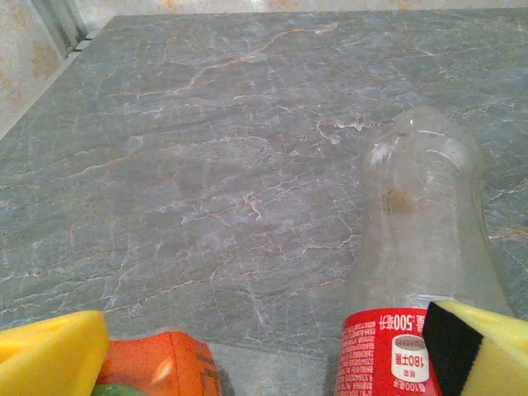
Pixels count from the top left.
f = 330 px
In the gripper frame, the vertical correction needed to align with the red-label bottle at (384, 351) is 2.2 cm down.
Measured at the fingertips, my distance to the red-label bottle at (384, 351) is 4.6 cm.
